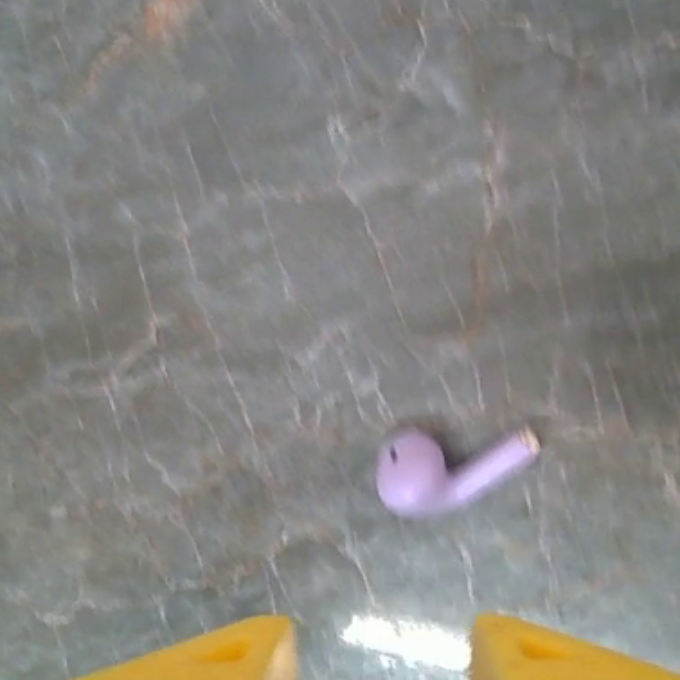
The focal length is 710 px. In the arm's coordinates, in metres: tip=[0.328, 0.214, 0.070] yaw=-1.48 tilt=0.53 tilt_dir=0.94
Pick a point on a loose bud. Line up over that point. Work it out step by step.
Loose bud: pixel (432, 474)
Spot straight below the gripper: (493, 525)
Error right in the image ≈ -0.010 m
Error up in the image ≈ 0.012 m
Image right, in the arm's axes = (cos(yaw), sin(yaw)) = (cos(-1.48), sin(-1.48)) = (0.091, -0.996)
Image up, in the arm's axes = (-sin(yaw), cos(yaw)) = (0.996, 0.091)
Move = error right × image right + error up × image up = -0.010 × (0.091, -0.996) + 0.012 × (0.996, 0.091) = (0.011, 0.011) m
Target = tip + move = (0.328, 0.214) + (0.011, 0.011) = (0.339, 0.225) m
Length of the move = √(0.011² + 0.011²) = 0.016 m
Lined up before moving (within 0.02 m)? 0.016 < 0.02, so yes
